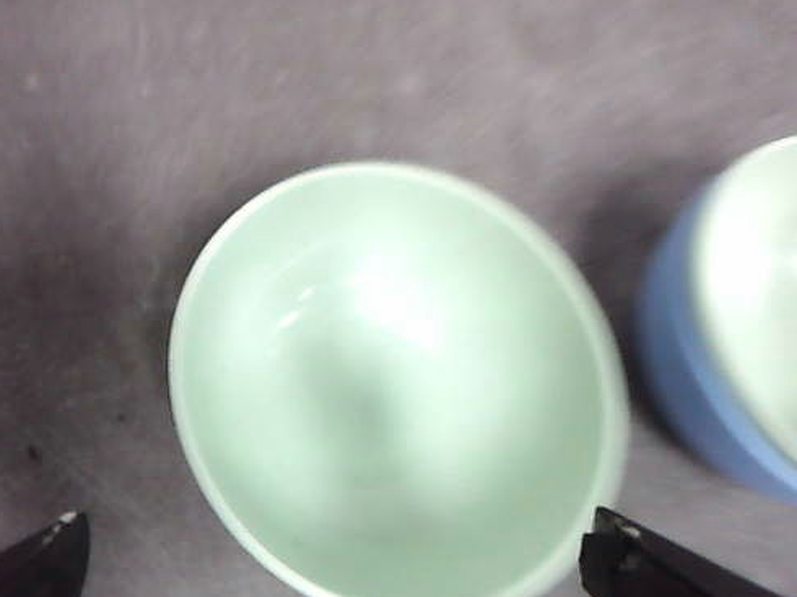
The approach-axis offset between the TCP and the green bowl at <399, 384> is 6 inches.
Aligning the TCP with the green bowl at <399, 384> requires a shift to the right.
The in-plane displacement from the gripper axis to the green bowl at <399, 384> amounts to 1 inch right and 1 inch down.
